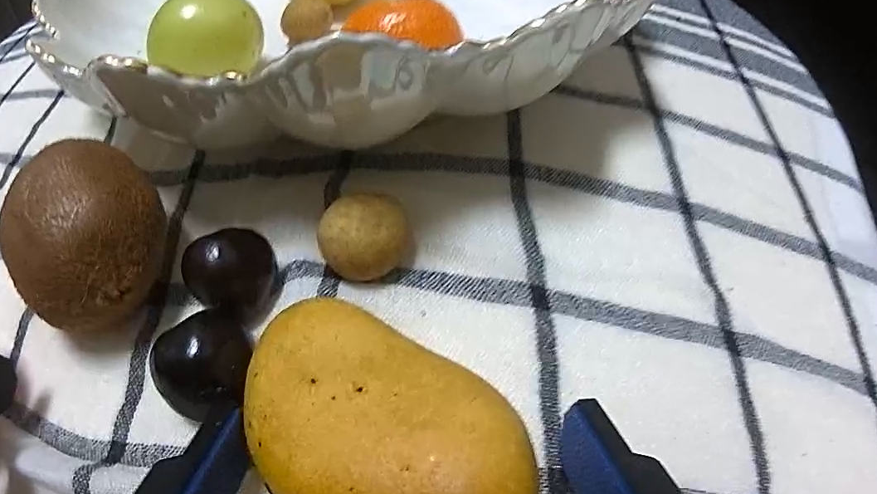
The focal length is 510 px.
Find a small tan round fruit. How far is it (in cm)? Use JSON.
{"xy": [362, 237], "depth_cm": 13.9}
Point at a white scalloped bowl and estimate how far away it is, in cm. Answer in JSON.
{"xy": [365, 97], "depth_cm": 12.2}
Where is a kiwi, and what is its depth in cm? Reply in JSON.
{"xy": [83, 234], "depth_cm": 11.9}
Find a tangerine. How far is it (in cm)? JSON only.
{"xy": [404, 21], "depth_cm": 15.8}
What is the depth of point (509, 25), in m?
0.22
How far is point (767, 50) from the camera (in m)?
0.22
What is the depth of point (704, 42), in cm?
22.4
